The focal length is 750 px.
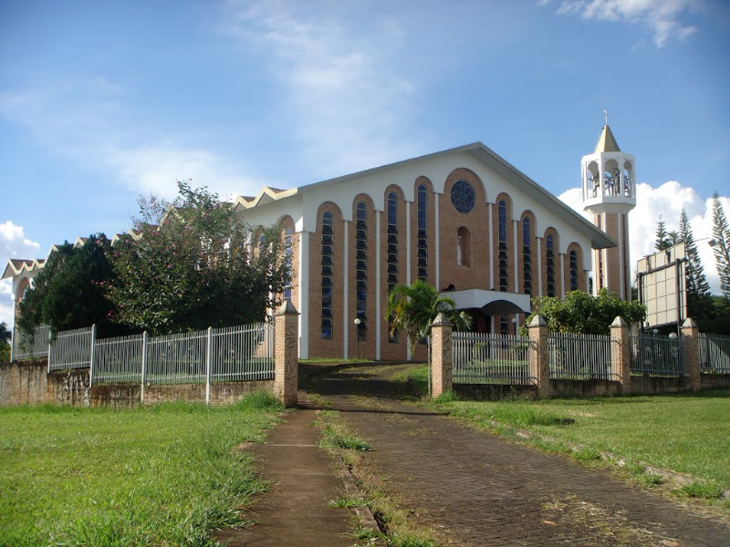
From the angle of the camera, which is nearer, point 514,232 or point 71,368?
point 71,368

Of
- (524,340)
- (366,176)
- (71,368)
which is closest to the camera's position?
(524,340)

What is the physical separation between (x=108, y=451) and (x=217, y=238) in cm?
1255

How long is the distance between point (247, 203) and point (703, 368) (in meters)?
19.3

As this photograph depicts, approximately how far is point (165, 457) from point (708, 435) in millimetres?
8067

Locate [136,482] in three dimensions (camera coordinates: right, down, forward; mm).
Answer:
(-2091, 1916, 6863)

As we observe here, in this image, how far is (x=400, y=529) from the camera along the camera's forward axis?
5.82 m

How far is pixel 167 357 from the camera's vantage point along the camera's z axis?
17.9 meters

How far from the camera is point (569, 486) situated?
7844mm

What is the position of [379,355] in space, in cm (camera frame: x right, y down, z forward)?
(62, 358, 3291)

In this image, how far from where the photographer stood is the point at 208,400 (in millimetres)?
16500

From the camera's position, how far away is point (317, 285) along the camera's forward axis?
104 feet

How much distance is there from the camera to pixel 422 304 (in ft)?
85.8

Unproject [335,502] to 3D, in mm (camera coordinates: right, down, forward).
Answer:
(-254, 1967, 6430)

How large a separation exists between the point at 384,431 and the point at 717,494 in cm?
569

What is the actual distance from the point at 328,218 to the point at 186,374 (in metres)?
16.3

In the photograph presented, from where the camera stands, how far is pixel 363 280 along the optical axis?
33.4 meters

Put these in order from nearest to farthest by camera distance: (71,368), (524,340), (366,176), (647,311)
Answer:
(524,340) → (71,368) → (647,311) → (366,176)

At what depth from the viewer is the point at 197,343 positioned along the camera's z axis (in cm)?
1708

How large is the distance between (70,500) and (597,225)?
40.6m

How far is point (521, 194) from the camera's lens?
38875 millimetres

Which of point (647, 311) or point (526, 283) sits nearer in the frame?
point (647, 311)
